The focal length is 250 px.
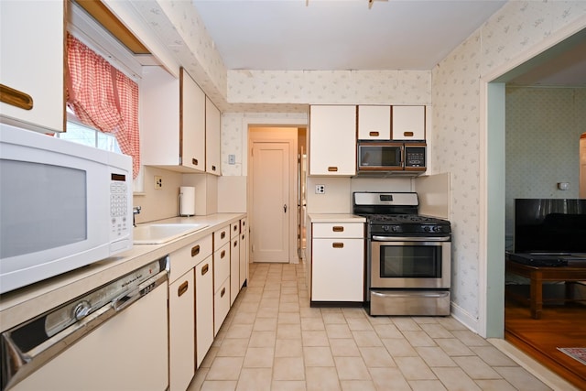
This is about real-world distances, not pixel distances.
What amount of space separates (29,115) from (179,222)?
1318mm

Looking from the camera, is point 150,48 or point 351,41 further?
point 351,41

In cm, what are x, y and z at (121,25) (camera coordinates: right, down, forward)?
(-95, -95, 138)

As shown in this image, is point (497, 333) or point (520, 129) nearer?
point (497, 333)

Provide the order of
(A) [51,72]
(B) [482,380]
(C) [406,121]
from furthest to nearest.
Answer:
1. (C) [406,121]
2. (B) [482,380]
3. (A) [51,72]

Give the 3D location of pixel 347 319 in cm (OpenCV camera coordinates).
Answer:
(49, 112, 224)

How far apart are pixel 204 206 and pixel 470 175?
2.56 metres

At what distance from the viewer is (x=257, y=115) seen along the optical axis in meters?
3.10

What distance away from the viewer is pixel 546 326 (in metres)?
2.08

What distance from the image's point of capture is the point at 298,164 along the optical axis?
4.18 metres

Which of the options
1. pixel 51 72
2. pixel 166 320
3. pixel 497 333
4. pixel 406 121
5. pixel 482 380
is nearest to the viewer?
pixel 51 72

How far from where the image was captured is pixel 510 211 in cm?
279

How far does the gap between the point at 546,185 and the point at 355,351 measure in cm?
297

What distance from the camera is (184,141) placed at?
1.97m

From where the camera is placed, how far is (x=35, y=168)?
0.55 m

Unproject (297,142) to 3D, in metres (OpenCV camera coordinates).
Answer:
(0.07, -0.87, 4.05)

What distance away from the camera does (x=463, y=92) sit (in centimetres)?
220

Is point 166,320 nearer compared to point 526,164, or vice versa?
point 166,320

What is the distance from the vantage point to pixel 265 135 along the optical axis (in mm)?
4039

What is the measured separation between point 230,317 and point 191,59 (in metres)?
2.15

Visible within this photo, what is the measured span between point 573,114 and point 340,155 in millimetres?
2774

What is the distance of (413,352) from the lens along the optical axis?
175 centimetres

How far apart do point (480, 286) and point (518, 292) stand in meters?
1.25
